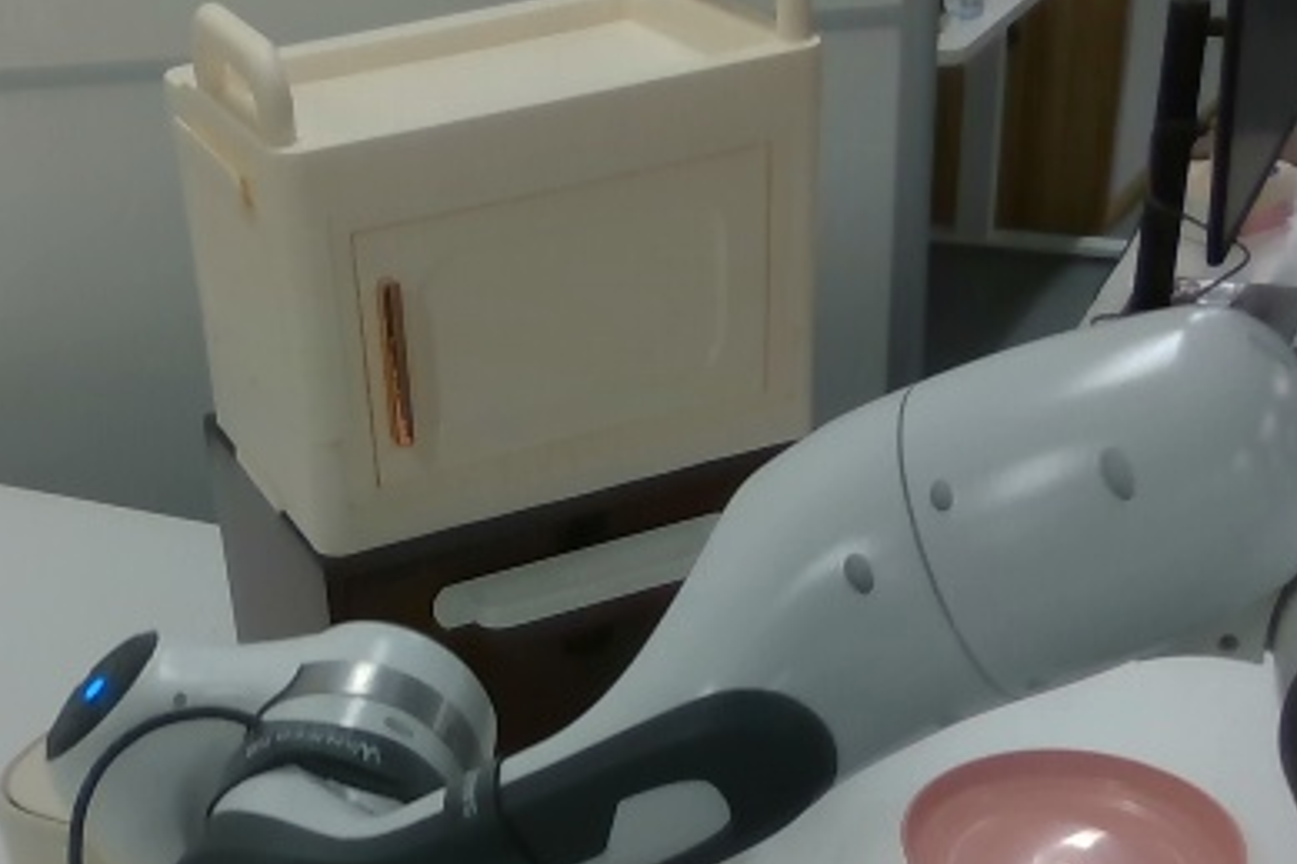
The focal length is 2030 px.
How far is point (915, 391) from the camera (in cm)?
65.1
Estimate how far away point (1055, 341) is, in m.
0.631
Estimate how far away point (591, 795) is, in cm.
65.8
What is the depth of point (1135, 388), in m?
0.598
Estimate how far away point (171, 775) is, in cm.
80.3
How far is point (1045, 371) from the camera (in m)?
0.618
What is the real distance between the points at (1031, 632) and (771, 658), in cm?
7.9
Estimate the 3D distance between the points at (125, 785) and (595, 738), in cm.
22.4
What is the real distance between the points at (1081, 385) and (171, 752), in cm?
37.1
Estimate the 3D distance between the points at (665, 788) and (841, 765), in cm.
5.9
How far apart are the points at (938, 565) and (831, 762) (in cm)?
7.3
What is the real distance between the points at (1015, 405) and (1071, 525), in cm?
4.2
